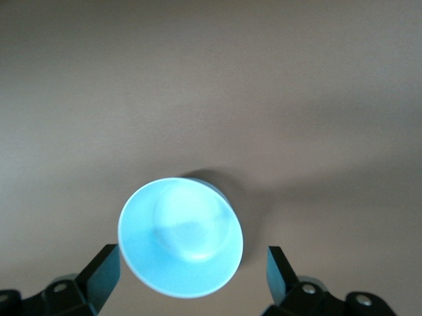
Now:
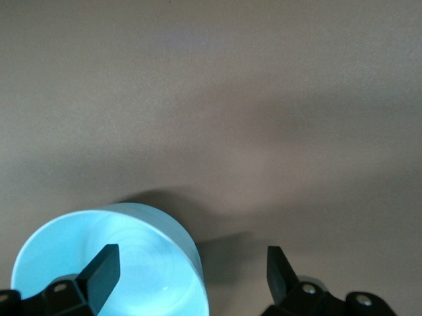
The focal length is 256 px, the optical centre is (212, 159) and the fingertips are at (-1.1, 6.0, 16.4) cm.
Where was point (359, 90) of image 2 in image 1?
[357, 96]
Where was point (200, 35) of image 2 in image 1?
[231, 64]
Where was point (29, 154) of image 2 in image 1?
[117, 147]
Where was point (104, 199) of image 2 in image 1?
[168, 175]
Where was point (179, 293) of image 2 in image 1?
[219, 242]
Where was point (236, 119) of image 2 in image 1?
[257, 120]
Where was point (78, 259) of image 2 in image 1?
[150, 220]
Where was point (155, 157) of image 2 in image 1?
[202, 146]
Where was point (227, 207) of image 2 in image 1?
[256, 181]
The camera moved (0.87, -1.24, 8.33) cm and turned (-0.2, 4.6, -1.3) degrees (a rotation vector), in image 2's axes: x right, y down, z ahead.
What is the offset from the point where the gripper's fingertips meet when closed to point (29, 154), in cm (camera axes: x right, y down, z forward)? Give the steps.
In image 1: (117, 147)
Lens distortion: small
With the camera's turn undone = (117, 147) rotated by (0.2, -4.6, 1.3) degrees = (93, 143)
Disparity in x = 93 - 29 = 64 px
Pixels from centre = 93 - 212 = -119 px
Depth = (focal length · move right - pixels from centre · move ahead) / disparity = (256 · 0.87 - (-119) · 8.33) / 64 = (222.72 - (-991.27)) / 64 = 1213.99 / 64 = 19.0 cm
Right of the camera ≈ -13.8 cm
Down from the camera ≈ -0.3 cm
Offset = (right, down, depth) - fingertips = (-13.8, -0.3, 19.0) - (-1.1, 6.0, 16.4) = (-12.7, -6.3, 2.6) cm
Between the fingers? no
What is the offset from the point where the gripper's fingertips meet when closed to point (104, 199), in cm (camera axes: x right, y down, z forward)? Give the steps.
In image 1: (168, 175)
Lens distortion: small
With the camera's turn undone = (168, 175) rotated by (0.2, -4.6, 1.3) degrees = (146, 173)
Disparity in x = 146 - 104 = 42 px
Pixels from centre = 146 - 212 = -66 px
Depth = (focal length · move right - pixels from centre · move ahead) / disparity = (256 · 0.87 - (-66) · 8.33) / 42 = (222.72 - (-549.78)) / 42 = 772.5 / 42 = 18.4 cm
Right of the camera = (x - centre x) · depth / focal length = (104 - 212) · 18.4 / 256 = -7.8 cm
Down from the camera = (y - centre y) · depth / focal length = (199 - 159) · 18.4 / 256 = 2.9 cm
Offset = (right, down, depth) - fingertips = (-7.8, 2.9, 18.4) - (-1.1, 6.0, 16.4) = (-6.7, -3.1, 2.0) cm
Between the fingers? no
